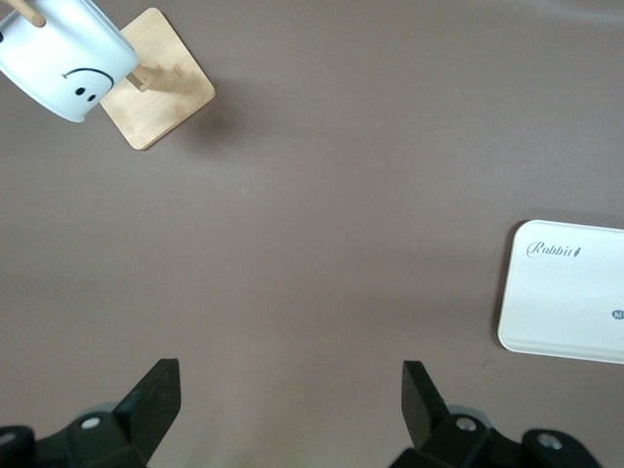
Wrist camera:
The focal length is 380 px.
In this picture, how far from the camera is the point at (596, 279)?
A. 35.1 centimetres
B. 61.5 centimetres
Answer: B. 61.5 centimetres
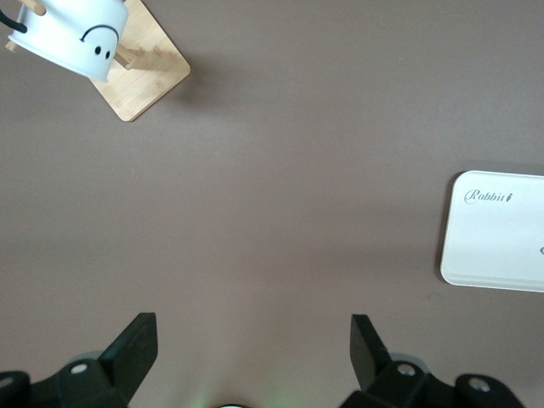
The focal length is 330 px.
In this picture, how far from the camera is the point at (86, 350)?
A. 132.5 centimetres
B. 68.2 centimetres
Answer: B. 68.2 centimetres
